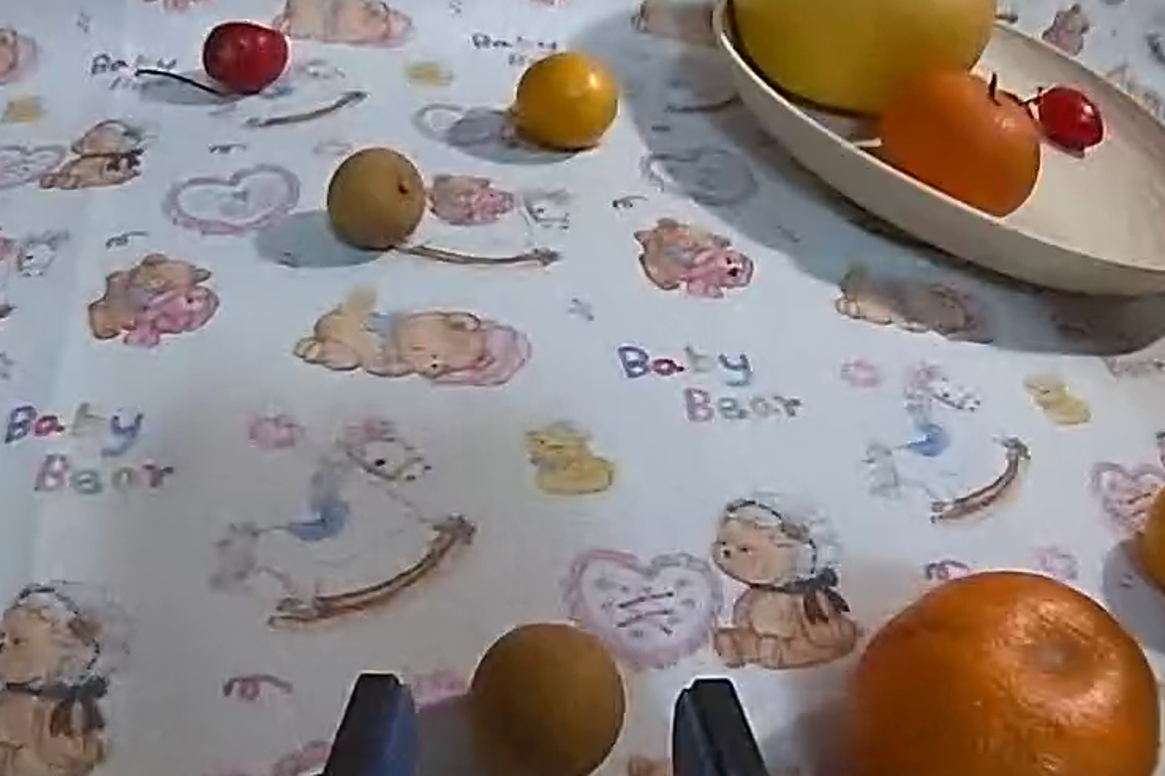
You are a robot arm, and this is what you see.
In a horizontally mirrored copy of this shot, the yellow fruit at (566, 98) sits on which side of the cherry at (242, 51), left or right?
left
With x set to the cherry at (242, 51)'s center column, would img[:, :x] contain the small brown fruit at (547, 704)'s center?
no
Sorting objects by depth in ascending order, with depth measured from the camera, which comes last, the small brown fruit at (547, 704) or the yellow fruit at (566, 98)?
the yellow fruit
